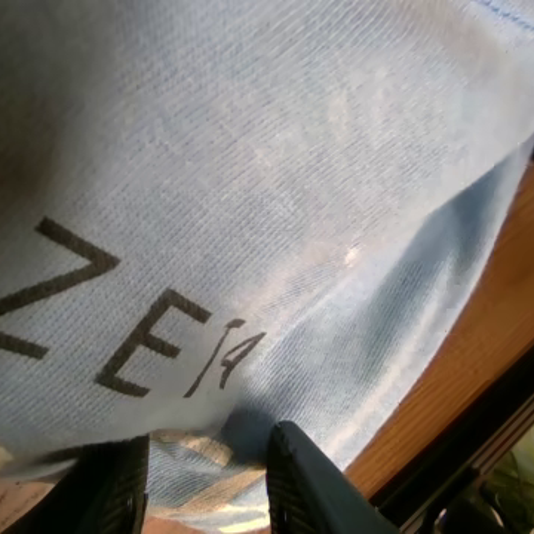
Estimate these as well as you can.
<question>If I'm the end effector, what's the offset to the T-shirt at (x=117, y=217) from my fingertips? Measure in centimetres. Return JSON. Use signs: + is left and up and forward.</question>
<answer>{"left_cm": 1.2, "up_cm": 4.9, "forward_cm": -0.7}</answer>
